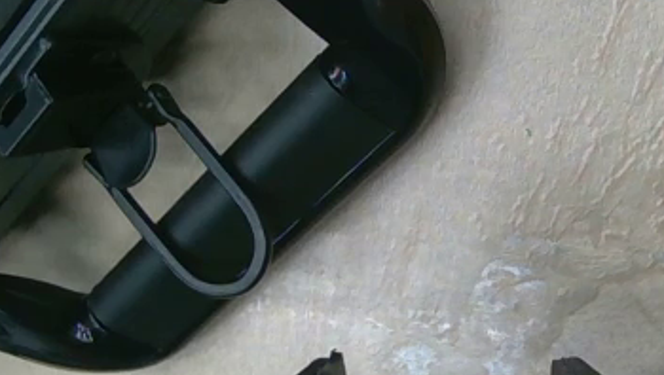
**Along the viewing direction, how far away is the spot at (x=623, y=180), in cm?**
16.7 cm

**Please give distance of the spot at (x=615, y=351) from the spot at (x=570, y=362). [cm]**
4.8 cm

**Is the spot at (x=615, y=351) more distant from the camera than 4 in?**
yes

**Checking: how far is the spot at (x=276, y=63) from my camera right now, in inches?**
7.9 in

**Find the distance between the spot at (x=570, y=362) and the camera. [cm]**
13.3 cm

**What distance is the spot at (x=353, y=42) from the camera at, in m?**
0.162 m

